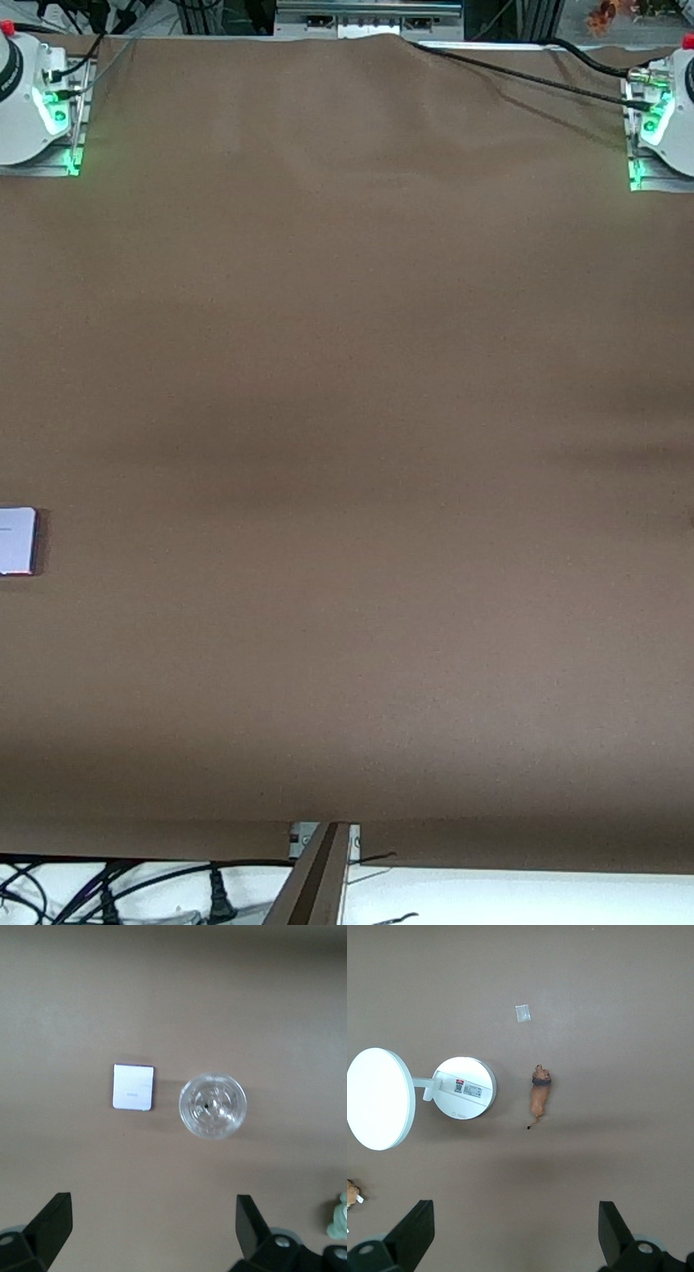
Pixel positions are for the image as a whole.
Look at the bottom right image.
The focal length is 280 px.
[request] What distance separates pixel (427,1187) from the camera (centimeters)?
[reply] Roughly 59.4 cm from the viewpoint.
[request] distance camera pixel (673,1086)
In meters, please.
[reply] About 0.513 m from the camera.
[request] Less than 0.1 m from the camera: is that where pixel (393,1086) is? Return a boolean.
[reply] False
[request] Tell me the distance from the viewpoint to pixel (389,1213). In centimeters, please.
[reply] It's about 61.1 cm away.
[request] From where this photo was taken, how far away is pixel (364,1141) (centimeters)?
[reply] Looks like 33.7 cm.
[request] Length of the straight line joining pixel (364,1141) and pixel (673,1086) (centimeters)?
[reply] Just about 51.0 cm.
